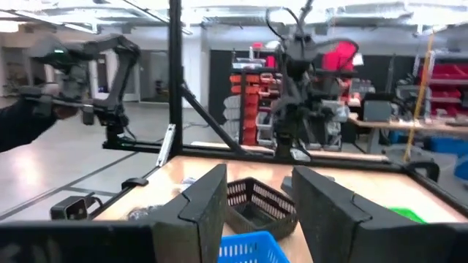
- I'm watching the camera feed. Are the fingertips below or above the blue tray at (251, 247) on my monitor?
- above
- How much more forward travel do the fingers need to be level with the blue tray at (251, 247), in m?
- 0.140 metres
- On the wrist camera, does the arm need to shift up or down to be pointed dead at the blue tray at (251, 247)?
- down
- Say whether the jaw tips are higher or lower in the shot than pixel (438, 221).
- higher
